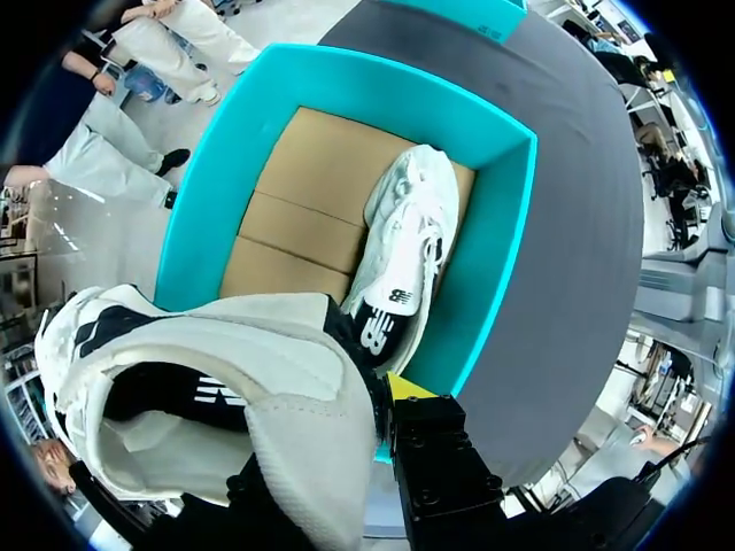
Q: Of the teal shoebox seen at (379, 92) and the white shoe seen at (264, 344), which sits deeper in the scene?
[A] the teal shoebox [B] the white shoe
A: A
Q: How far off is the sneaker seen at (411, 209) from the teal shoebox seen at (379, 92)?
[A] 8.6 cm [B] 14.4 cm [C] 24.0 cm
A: B
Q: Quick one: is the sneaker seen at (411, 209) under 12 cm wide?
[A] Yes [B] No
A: A
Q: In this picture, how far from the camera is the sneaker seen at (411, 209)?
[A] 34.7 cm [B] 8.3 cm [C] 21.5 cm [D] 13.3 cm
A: C
